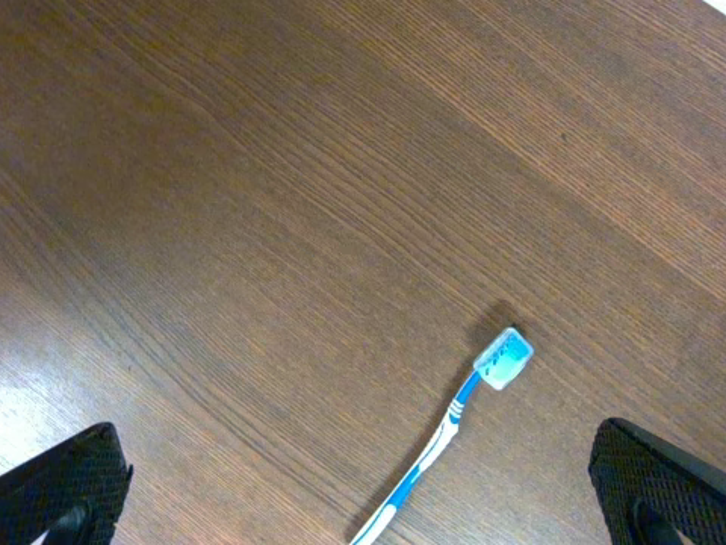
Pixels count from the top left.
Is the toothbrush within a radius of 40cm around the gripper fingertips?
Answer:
yes
